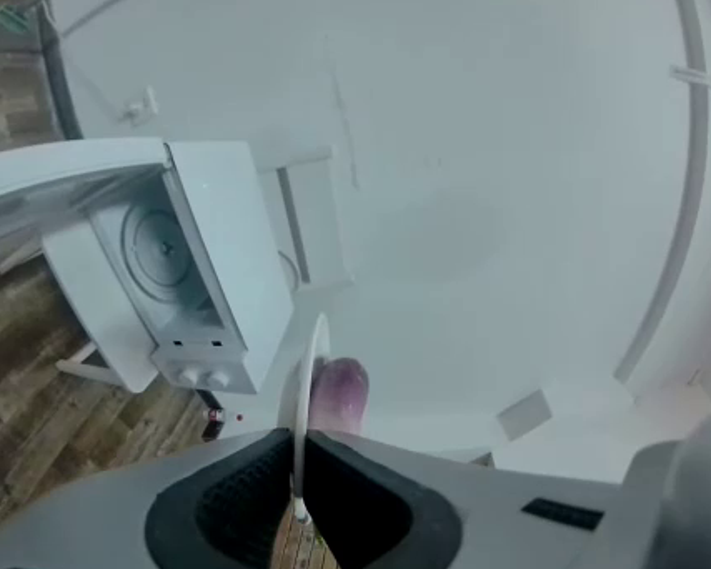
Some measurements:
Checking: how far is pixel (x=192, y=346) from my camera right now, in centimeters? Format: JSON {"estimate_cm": 40.9}
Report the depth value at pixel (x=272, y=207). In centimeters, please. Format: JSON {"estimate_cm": 59.3}
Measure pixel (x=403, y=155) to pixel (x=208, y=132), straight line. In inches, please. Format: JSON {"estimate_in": 18.7}
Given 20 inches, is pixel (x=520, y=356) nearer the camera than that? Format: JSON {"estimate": false}
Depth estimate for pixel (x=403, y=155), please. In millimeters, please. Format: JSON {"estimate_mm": 572}
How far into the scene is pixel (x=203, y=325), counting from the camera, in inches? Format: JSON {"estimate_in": 16.4}
